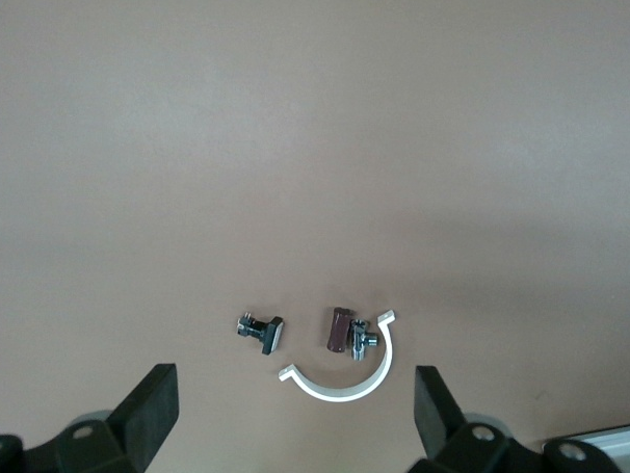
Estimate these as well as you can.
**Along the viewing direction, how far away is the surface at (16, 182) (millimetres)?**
599 mm

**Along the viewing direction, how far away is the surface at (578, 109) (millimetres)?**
541 mm

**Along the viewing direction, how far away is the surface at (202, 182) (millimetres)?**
585 mm

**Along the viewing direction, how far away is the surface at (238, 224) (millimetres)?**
593 mm

